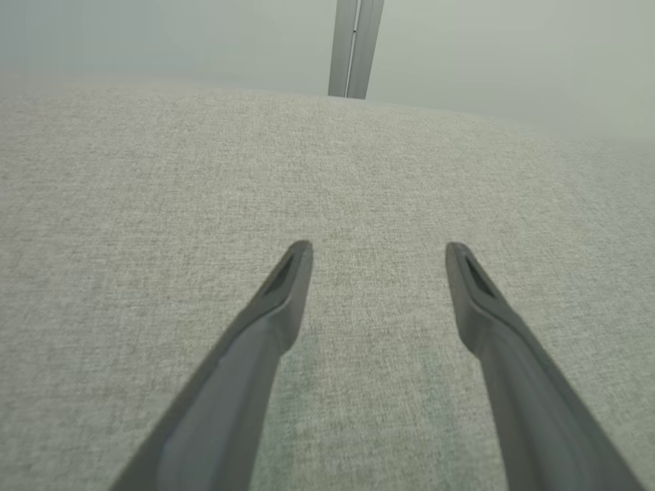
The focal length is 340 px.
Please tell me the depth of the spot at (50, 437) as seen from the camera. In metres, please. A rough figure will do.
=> 0.10 metres.
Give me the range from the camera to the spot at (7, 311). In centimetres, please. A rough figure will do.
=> 13 centimetres.
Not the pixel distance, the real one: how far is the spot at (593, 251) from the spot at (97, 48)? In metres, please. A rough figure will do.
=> 0.70 metres.
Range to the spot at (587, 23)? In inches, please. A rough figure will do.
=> 21 inches.
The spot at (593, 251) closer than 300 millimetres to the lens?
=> Yes.
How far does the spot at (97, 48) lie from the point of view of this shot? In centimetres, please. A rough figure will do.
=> 54 centimetres.
